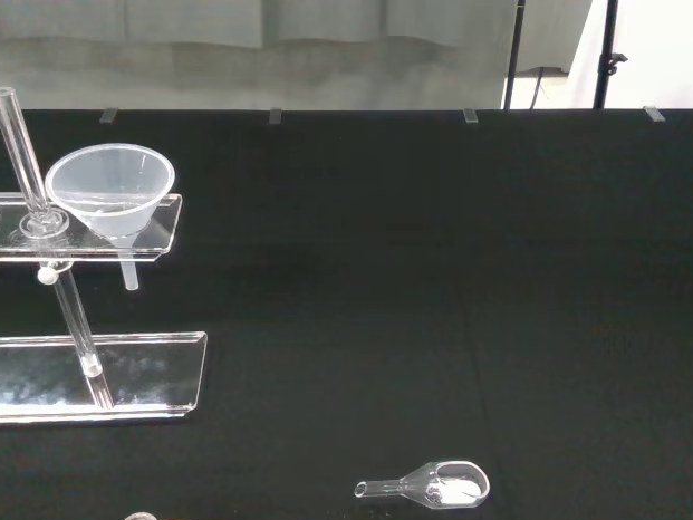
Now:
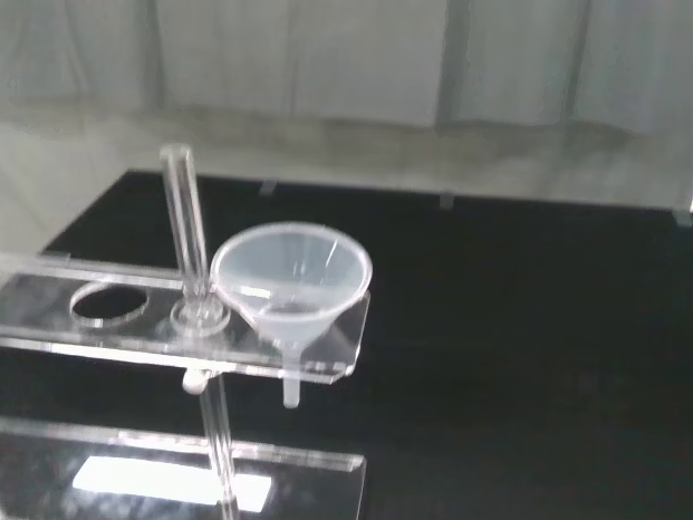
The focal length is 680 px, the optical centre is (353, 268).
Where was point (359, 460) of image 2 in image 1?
[202, 333]
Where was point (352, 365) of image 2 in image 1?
[168, 246]
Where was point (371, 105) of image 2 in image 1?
[202, 30]
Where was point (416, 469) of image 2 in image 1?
[249, 333]
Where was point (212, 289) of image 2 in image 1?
[52, 202]
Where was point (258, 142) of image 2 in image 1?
[98, 71]
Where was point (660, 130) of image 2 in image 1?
[462, 40]
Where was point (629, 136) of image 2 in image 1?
[440, 47]
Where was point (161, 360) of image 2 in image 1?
[16, 260]
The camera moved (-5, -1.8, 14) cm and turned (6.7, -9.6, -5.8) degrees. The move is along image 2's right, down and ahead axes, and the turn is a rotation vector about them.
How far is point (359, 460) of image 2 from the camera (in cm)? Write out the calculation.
In image 1: (202, 333)
Lens distortion: small
Corrected for the turn = (202, 333) rotated by (-6.7, 9.6, 5.8) degrees = (307, 402)
Disparity in y = 402 - 460 = -58 px
Pixels from centre = 402 - 268 = 134 px
Depth = (focal length * move down - pixels from centre * move ahead) / disparity = (680 * (-1.8) - 134 * 14) / (-58) = (-1224 - 1876) / (-58) = -3100 / (-58) = 53.4 cm
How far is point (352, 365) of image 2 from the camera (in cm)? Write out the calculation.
In image 1: (168, 246)
Lens distortion: small
Corrected for the turn = (168, 246) rotated by (-6.7, 9.6, 5.8) degrees = (285, 313)
Disparity in x = 285 - 352 = -67 px
Pixels from centre = 285 - 353 = -68 px
Depth = (focal length * move right - pixels from centre * move ahead) / disparity = (680 * (-5) - (-68) * 14) / (-67) = (-3400 - (-952)) / (-67) = -2448 / (-67) = 36.5 cm
